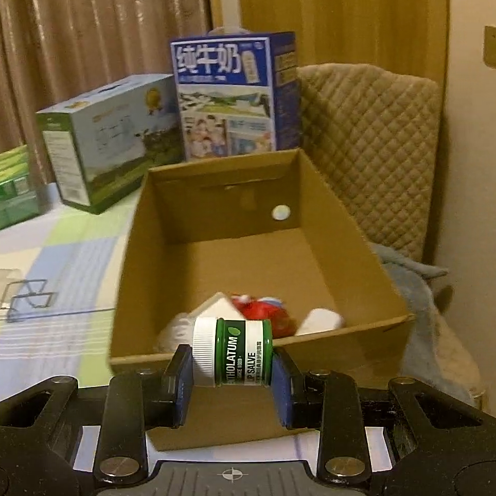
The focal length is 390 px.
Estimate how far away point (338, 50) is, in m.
0.716
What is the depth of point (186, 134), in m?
0.766
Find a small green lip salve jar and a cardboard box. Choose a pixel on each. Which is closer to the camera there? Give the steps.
Small green lip salve jar: pixel (231, 352), depth ≈ 13.6 cm
Cardboard box: pixel (236, 85), depth ≈ 63.4 cm
Comparison: 13.6 < 63.4
Closer: small green lip salve jar
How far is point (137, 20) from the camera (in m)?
1.272
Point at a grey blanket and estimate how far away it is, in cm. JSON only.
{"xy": [411, 275], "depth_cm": 79.2}
